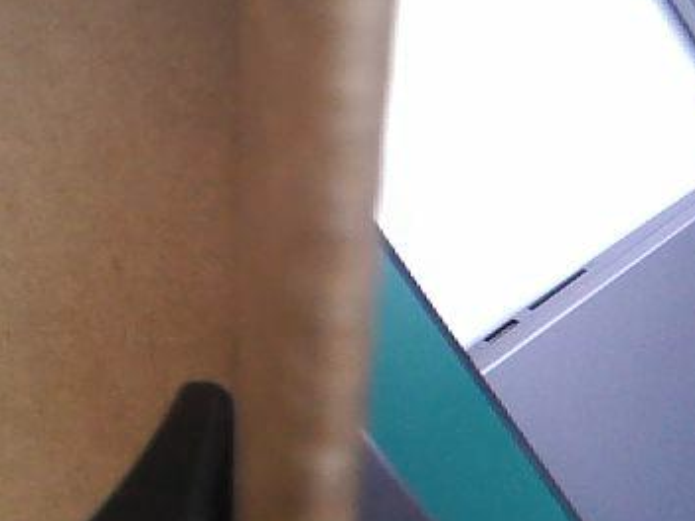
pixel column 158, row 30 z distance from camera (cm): 14
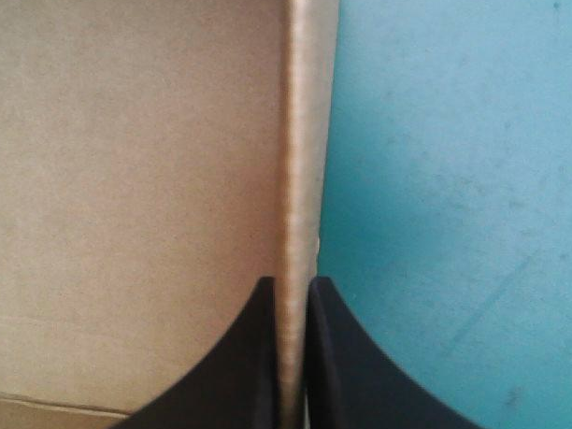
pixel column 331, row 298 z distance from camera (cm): 11
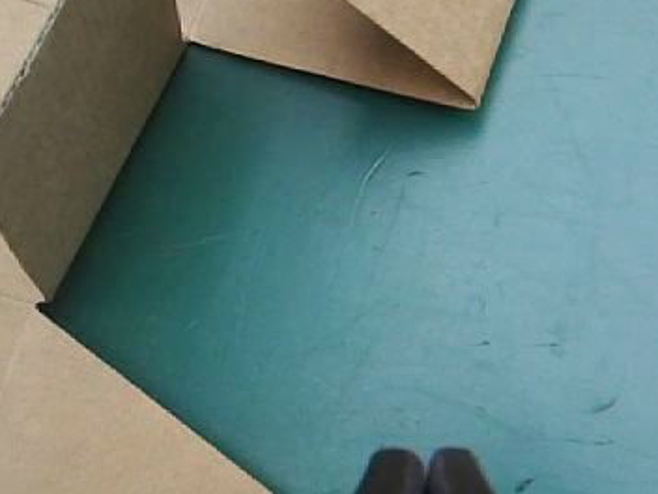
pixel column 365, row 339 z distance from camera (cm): 27
